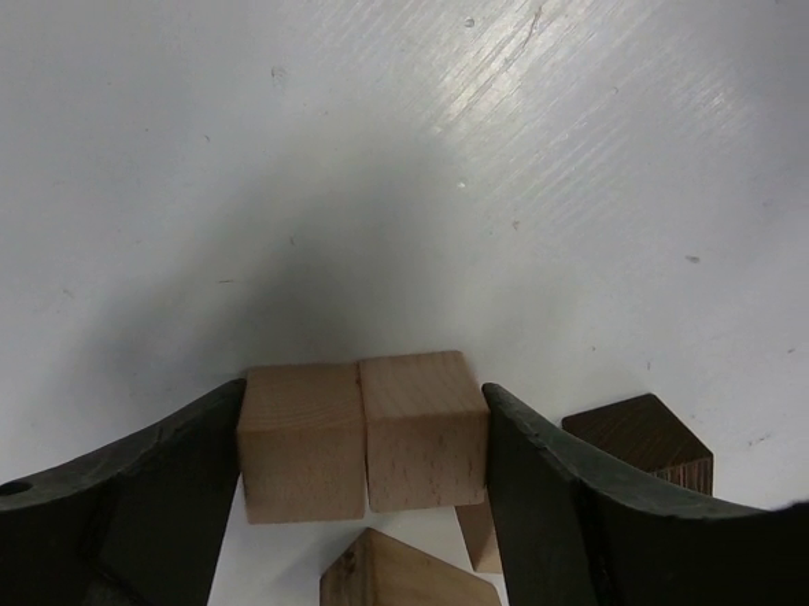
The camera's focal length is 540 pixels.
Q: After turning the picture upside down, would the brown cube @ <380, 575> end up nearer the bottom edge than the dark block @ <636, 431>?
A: No
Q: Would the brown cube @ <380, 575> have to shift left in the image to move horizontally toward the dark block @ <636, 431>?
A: No
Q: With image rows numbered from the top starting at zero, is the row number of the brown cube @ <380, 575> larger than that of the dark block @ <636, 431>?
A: Yes
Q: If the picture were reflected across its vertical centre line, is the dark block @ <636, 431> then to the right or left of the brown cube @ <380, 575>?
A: Left
